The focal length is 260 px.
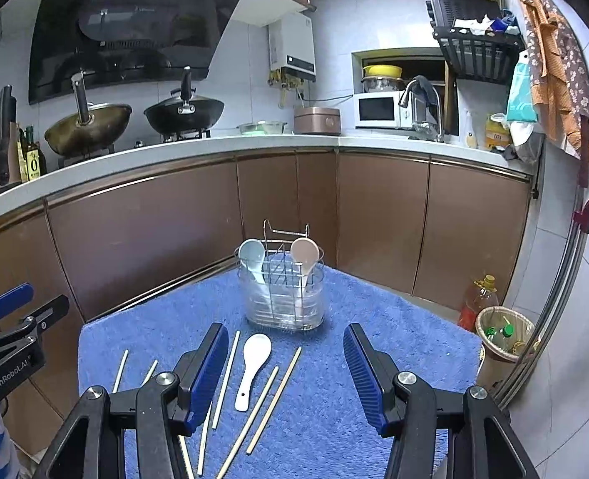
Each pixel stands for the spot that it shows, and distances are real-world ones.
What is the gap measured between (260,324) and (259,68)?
1562mm

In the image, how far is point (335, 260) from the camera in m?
1.377

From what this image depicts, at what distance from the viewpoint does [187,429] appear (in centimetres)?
5.6

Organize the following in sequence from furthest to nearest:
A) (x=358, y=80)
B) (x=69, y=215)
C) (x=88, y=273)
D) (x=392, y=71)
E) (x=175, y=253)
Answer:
(x=358, y=80)
(x=392, y=71)
(x=175, y=253)
(x=88, y=273)
(x=69, y=215)

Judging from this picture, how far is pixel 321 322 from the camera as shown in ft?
1.446

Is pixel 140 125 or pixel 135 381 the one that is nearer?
pixel 135 381

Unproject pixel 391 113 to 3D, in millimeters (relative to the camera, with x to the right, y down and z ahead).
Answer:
(608, -799, 1384)

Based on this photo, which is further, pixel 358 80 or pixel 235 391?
pixel 358 80

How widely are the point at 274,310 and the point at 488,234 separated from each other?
3.025 ft

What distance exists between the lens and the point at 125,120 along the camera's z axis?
0.635 m

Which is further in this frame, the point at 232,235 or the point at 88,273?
the point at 232,235

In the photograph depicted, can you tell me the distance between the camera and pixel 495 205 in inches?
30.18

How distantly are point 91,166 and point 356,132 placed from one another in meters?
1.583

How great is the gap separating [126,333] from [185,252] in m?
0.324

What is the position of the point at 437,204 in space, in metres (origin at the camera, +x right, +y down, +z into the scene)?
(0.592, -0.157, 0.942)

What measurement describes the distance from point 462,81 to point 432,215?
92.9cm

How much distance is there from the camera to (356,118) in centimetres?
157.7

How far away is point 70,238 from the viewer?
1.370 ft

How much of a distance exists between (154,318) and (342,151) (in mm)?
1054

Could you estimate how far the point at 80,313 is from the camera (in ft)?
1.483

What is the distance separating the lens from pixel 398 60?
4.507 ft

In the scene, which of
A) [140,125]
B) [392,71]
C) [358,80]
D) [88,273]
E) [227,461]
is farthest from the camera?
[358,80]

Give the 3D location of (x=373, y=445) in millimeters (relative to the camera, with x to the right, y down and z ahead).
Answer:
(95, 234, 213)
